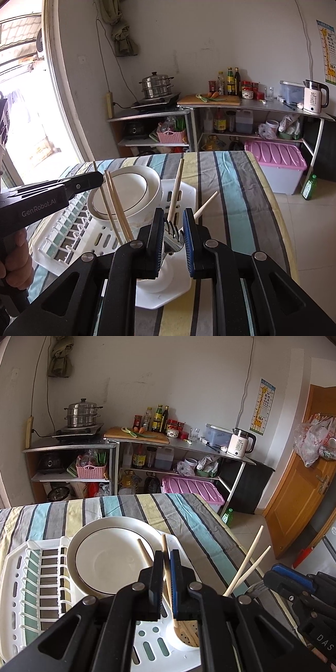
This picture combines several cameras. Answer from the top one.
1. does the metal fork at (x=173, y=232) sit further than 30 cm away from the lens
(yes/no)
no
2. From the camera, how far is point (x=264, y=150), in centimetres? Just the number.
113.3
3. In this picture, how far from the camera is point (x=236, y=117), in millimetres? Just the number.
1230
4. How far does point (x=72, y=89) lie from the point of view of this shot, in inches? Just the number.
36.0
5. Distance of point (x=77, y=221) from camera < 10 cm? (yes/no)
no
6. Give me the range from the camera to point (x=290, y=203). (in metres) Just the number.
0.996
